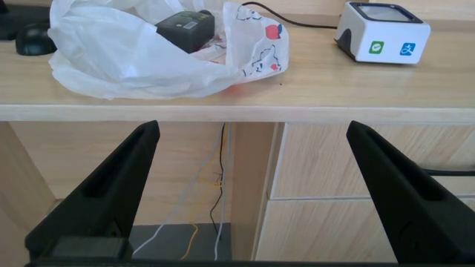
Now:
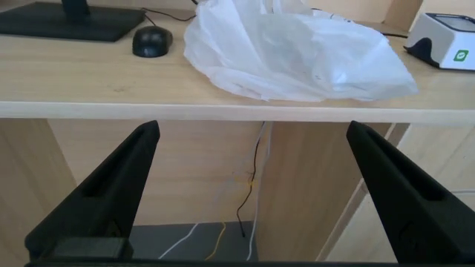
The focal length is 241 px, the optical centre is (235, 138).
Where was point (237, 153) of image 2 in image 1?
[201, 153]
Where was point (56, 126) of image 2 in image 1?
[19, 129]
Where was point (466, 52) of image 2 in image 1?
[381, 43]
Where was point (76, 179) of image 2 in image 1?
[46, 178]
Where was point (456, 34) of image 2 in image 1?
[367, 24]
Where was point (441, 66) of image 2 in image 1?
[357, 59]
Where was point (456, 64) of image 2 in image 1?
[372, 57]
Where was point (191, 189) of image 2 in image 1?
[160, 189]
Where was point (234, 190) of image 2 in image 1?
[204, 191]
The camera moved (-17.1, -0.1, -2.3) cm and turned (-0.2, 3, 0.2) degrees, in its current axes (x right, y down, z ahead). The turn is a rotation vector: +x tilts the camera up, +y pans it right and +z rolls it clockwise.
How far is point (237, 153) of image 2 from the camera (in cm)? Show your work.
In image 1: (201, 153)
Lens distortion: small
Corrected for the turn = (201, 153) rotated by (0.2, -3, -0.2) degrees = (188, 152)
Parallax in x = 188 - 237 = -49 px
Pixels from centre = 188 - 235 = -47 px
Depth = (focal length * move right - pixels from centre * move ahead) / parallax = (241 * (-17.1) - (-47) * (-2.3)) / (-49) = (-4121.1 - 108.1) / (-49) = -4229.2 / (-49) = 86.3 cm
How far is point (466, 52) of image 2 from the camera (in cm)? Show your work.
In image 1: (381, 43)
Lens distortion: small
Corrected for the turn = (381, 43) rotated by (0.2, -3, -0.2) degrees = (364, 44)
Parallax in x = 364 - 466 = -102 px
Pixels from centre = 364 - 235 = 129 px
Depth = (focal length * move right - pixels from centre * move ahead) / parallax = (241 * (-17.1) - 129 * (-2.3)) / (-102) = (-4121.1 - (-296.7)) / (-102) = -3824.4 / (-102) = 37.5 cm
